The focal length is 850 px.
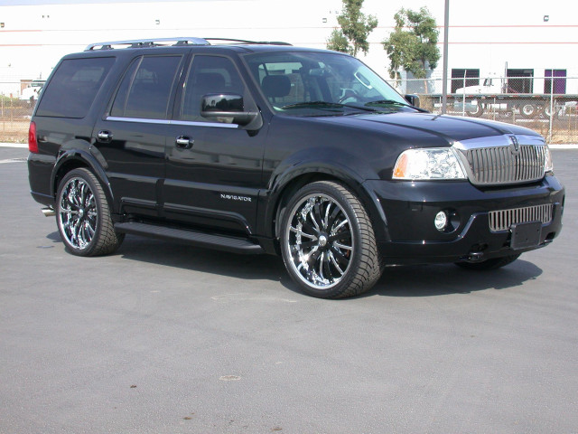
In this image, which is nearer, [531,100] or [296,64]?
[296,64]

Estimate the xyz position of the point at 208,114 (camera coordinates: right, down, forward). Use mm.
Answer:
(-624, -792, 6570)

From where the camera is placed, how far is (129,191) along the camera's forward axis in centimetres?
758

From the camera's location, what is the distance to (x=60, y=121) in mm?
8305

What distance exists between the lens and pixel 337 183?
241 inches

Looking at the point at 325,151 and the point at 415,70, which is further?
the point at 415,70

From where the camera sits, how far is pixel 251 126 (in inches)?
260

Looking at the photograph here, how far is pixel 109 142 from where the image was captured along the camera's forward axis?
303 inches

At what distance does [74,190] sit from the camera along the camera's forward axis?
26.7ft

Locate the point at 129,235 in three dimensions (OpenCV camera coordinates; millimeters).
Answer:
(-1762, 205, 9406)

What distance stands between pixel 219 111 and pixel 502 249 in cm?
235

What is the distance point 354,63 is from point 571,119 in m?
23.1

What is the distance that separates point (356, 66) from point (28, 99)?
37399 millimetres

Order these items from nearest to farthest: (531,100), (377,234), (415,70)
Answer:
1. (377,234)
2. (531,100)
3. (415,70)

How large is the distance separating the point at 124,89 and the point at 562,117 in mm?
25858

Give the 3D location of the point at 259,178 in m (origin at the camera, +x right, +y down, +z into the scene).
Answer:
(-0.23, -0.29, 6.53)

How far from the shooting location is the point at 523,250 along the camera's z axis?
6.17 meters

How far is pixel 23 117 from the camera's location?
1337 inches

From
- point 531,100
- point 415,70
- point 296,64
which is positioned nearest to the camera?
point 296,64

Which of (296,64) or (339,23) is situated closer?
(296,64)

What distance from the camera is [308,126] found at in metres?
6.28

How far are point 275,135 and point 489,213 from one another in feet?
5.58

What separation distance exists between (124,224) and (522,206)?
354cm
